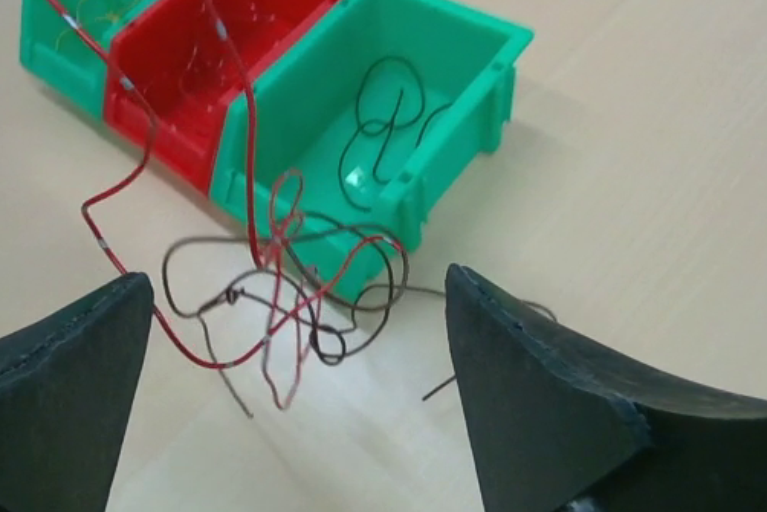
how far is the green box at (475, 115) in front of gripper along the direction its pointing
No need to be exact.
0.18 metres.
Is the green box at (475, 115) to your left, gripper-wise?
No.
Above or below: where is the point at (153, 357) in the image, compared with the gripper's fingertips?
Below.
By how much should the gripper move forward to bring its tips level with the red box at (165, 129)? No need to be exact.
0.22 metres.
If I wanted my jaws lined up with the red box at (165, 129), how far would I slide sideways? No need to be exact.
Left by 0.09 metres.
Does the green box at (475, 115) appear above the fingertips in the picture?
Yes.
